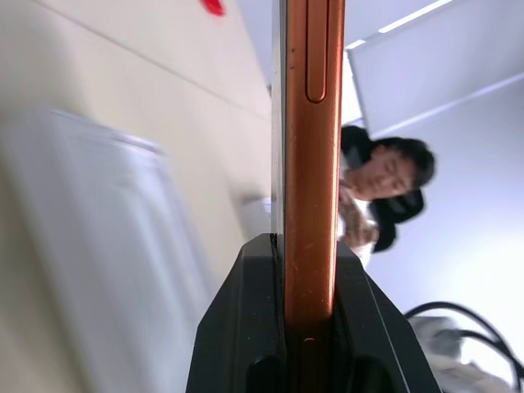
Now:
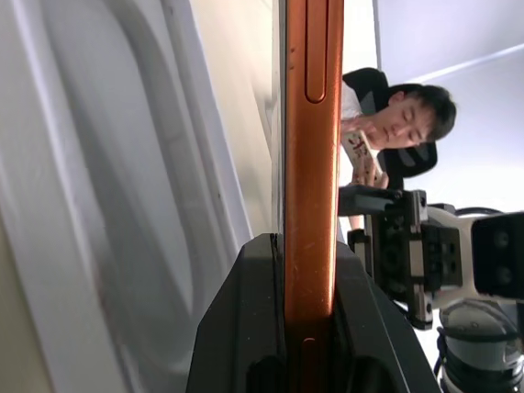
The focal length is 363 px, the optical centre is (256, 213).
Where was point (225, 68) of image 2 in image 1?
[204, 186]
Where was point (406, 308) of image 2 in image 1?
hidden
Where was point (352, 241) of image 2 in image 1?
hidden
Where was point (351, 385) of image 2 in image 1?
on the gripper
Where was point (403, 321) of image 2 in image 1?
on the gripper
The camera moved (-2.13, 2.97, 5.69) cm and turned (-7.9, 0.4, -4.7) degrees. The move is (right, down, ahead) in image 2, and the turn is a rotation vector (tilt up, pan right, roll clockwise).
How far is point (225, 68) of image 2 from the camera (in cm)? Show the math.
Match in image 1: (204, 186)
Lens distortion: small
Without the rotation = (204, 186) rotated by (7.9, -0.4, 4.7) degrees = (205, 130)
Disparity in y = 130 - 68 = 62 px
Pixels from centre = 130 - 213 = -83 px
Depth = (focal length * move down - pixels from centre * move ahead) / disparity = (363 * 2.97 - (-83) * 5.69) / 62 = (1078.11 - (-472.27)) / 62 = 1550.38 / 62 = 25.0 cm
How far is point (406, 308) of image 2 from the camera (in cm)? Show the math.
Match in image 1: hidden, so can't triangulate
Depth by eye: about 21.5 cm
